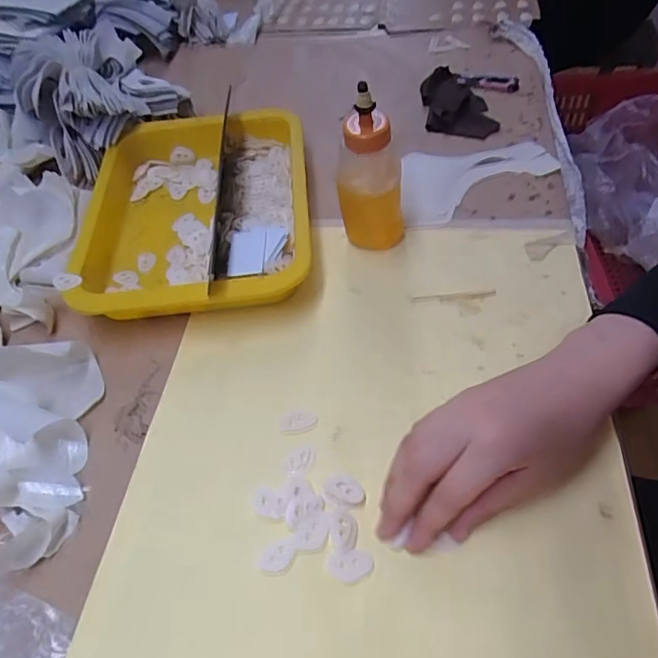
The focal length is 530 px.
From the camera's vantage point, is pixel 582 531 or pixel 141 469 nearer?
pixel 582 531

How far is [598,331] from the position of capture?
33.4 cm

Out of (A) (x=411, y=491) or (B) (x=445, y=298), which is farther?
(B) (x=445, y=298)

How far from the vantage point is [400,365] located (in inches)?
15.20

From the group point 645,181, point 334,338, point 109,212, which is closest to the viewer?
point 334,338

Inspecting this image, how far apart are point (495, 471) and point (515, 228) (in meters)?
0.26

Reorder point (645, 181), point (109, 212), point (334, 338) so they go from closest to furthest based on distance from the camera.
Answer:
point (334, 338)
point (109, 212)
point (645, 181)

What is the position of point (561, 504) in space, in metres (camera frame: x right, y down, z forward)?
(0.140, 0.105, 0.319)

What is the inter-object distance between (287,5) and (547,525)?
2.820 feet

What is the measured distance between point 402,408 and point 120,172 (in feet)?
1.20

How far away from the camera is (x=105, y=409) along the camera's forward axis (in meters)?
0.39

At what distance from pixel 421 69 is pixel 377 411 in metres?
0.47

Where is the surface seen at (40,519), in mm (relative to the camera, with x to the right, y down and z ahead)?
(-180, 119, 331)

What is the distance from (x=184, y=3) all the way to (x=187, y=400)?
0.59 meters

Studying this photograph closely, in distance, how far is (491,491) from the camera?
0.970 feet

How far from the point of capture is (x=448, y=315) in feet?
1.36

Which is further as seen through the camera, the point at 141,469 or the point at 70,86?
the point at 70,86

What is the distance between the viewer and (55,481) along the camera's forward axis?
0.34 m

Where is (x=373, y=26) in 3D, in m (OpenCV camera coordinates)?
(0.066, -0.448, 0.787)

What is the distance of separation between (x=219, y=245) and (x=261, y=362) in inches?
4.50

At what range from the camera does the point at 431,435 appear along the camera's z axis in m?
0.31

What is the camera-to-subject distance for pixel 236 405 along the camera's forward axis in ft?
1.23

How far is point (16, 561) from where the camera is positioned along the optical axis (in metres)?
0.32
